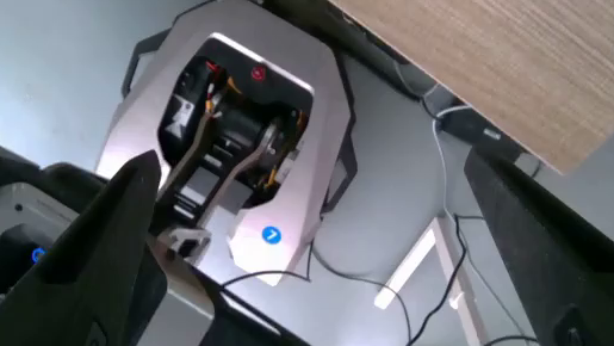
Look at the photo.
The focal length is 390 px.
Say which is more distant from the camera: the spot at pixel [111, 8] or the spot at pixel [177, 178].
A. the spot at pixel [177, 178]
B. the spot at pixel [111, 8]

B. the spot at pixel [111, 8]

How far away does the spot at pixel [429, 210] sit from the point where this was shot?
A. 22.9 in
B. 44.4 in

B. 44.4 in

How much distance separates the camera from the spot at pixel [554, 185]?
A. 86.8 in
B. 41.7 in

B. 41.7 in

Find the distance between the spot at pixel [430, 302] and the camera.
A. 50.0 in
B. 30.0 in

A. 50.0 in

